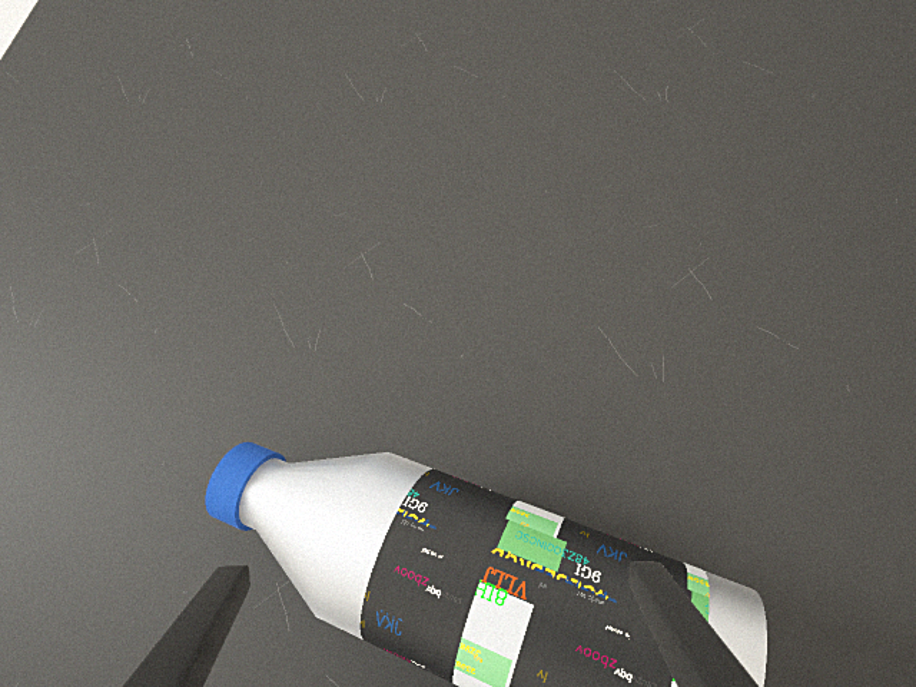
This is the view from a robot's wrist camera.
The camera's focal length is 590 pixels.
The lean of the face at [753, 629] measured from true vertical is 55 deg.
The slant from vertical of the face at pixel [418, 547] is 84 deg.
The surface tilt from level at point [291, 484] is 31 deg.
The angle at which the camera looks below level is 64 deg.
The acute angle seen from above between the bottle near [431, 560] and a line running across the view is 22 deg.
